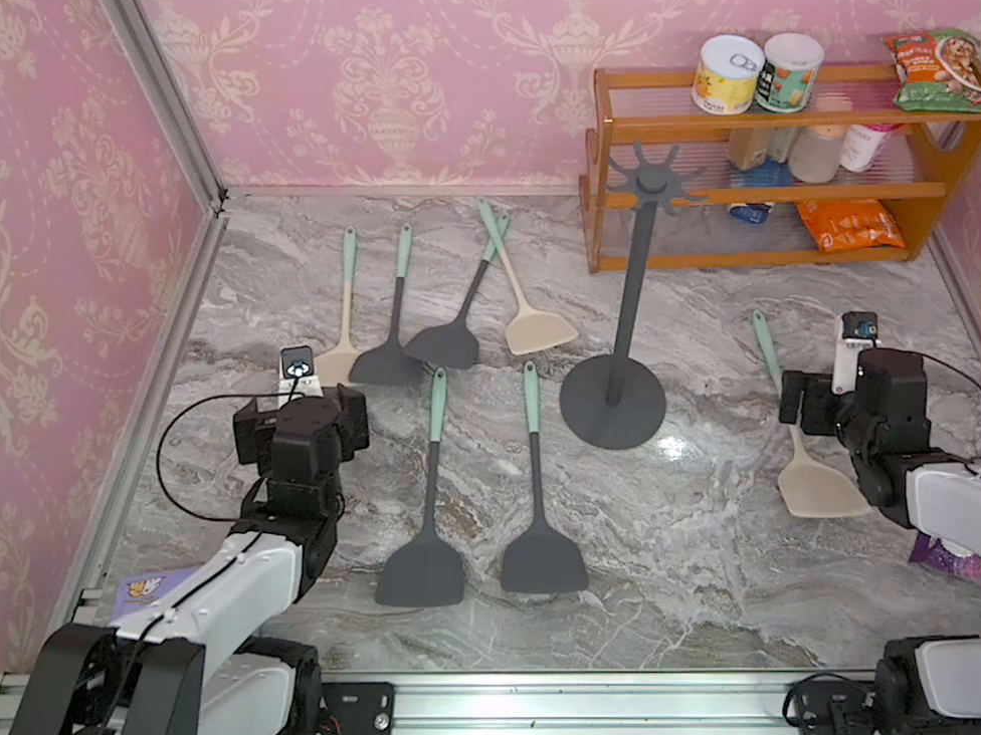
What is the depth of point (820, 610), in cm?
82.2
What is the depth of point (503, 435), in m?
0.956
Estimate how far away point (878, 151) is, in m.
1.008
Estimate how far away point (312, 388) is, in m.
0.785
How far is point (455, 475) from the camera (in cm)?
92.3
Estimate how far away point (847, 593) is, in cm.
83.6
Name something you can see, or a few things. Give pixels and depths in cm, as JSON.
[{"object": "mint grey solid spatula", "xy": [547, 558], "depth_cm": 83.5}, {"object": "mint grey ladle", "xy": [426, 569], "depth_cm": 85.5}, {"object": "pink lid white jar", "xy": [816, 152], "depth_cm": 100.7}, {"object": "yellow pineapple can", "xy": [726, 81], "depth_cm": 87.6}, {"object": "white pink bottle", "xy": [863, 140], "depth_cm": 98.5}]
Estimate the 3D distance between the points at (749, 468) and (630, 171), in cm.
45.4
